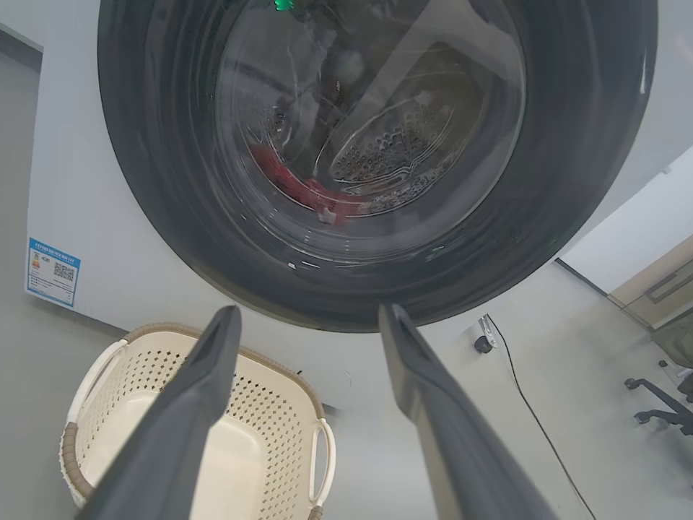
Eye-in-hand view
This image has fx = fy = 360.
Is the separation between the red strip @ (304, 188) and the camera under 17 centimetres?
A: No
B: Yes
A
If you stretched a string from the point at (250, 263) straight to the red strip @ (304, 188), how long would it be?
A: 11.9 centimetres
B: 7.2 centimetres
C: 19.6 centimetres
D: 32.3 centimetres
A
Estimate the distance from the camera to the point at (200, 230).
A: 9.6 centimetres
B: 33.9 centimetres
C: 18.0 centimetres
B
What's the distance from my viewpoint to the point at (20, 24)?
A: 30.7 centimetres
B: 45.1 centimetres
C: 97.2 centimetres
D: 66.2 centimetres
D
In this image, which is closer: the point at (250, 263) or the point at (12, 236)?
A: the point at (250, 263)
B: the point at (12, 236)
A
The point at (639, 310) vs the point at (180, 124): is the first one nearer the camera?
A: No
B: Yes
A
